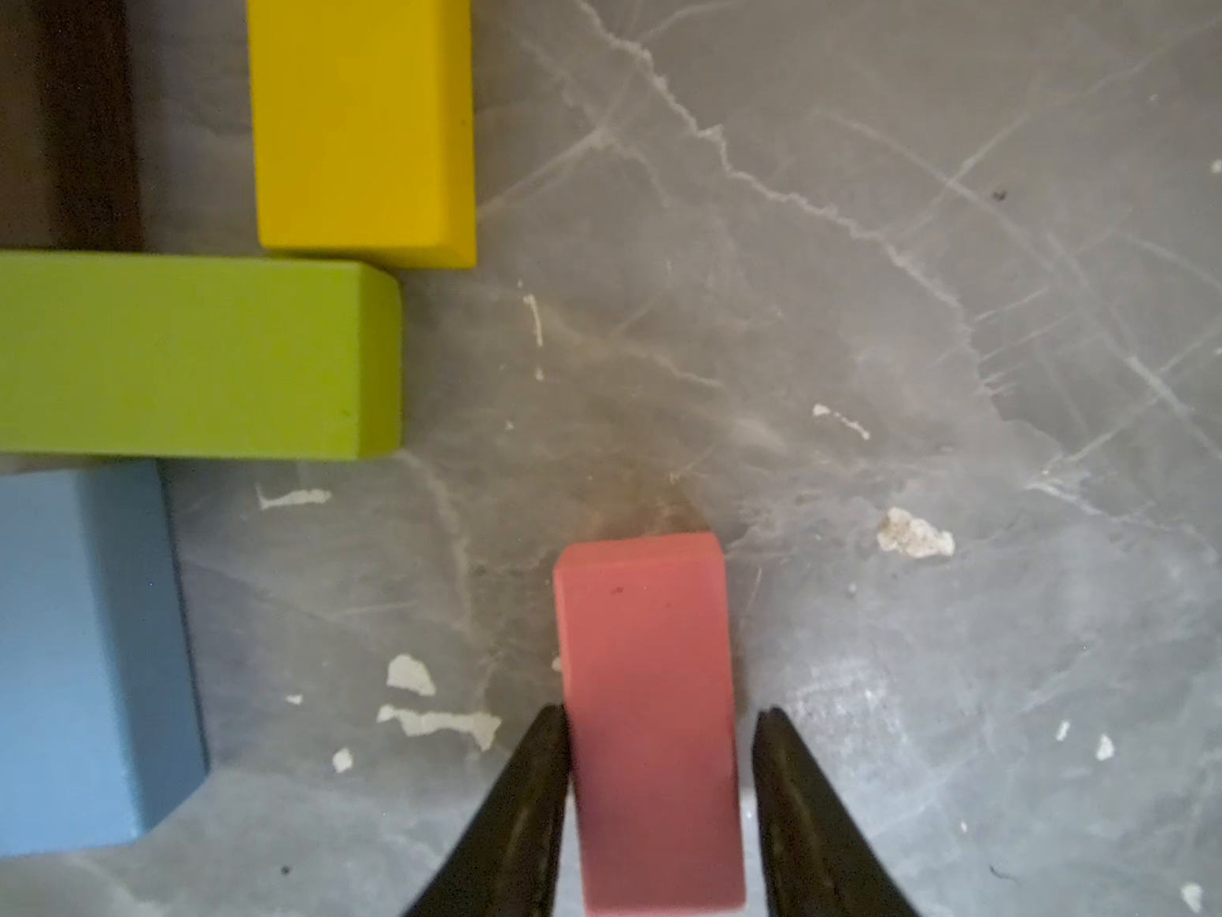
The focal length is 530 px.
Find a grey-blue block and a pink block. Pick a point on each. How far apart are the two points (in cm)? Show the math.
Grey-blue block: at (48, 573), depth ≈ 8.6 cm
Pink block: at (641, 593), depth ≈ 8.5 cm
Offset in the image plane ≈ 9.7 cm
Depth offset = 8.6 - 8.5 = 0.1 cm
Distance = √(offset in the image plane² + depth offset²) = √(9.7² + 0.1²) = 9.7 cm
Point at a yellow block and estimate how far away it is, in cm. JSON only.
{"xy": [358, 48], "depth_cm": 8.0}
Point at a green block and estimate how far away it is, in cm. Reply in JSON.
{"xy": [148, 356], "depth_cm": 8.4}
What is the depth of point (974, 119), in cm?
9.5
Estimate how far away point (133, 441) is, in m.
0.09
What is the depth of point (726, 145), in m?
0.10
